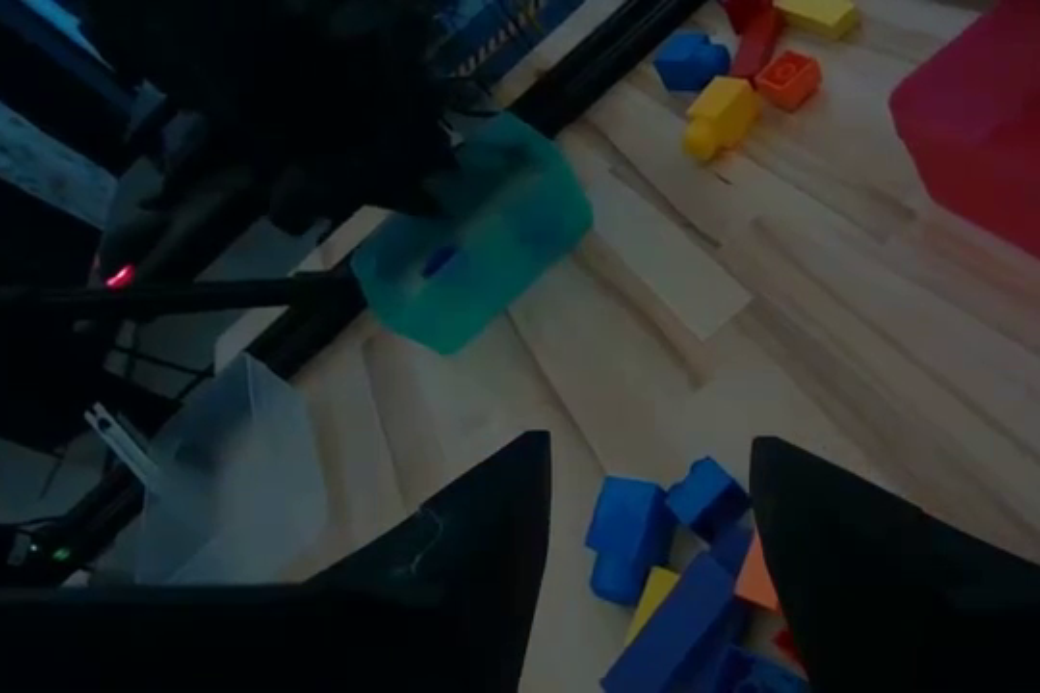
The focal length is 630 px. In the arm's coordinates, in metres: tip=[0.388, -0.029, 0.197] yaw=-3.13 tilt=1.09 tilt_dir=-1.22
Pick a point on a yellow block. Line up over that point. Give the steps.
Yellow block: pixel (663, 578)
Where the gripper would land: (895, 652)
Gap right in the image ≈ -0.092 m
Gap up in the image ≈ 0.038 m
Image right, in the arm's axes = (cos(yaw), sin(yaw)) = (cos(-3.13), sin(-3.13)) = (-1.000, -0.012)
Image up, in the arm's axes = (-sin(yaw), cos(yaw)) = (0.012, -1.000)
Move = gap right × image right + gap up × image up = -0.092 × (-1.000, -0.012) + 0.038 × (0.012, -1.000) = (0.092, -0.037) m
New position = tip + move = (0.388, -0.029) + (0.092, -0.037) = (0.480, -0.066) m
Distance to move = √(0.092² + (-0.037)²) = 0.099 m
Lined up before the move (within 0.02 m)? 0.099 ≥ 0.02, so no
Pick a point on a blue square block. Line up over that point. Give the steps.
Blue square block: pixel (628, 536)
Where the gripper would land: (895, 652)
Gap right in the image ≈ -0.102 m
Gap up in the image ≈ 0.056 m
Image right, in the arm's axes = (cos(yaw), sin(yaw)) = (cos(-3.13), sin(-3.13)) = (-1.000, -0.012)
Image up, in the arm's axes = (-sin(yaw), cos(yaw)) = (0.012, -1.000)
Move = gap right × image right + gap up × image up = -0.102 × (-1.000, -0.012) + 0.056 × (0.012, -1.000) = (0.103, -0.055) m
New position = tip + move = (0.388, -0.029) + (0.103, -0.055) = (0.491, -0.084) m
Distance to move = √(0.103² + (-0.055)²) = 0.117 m
Lined up before the move (within 0.02 m)? 0.117 ≥ 0.02, so no
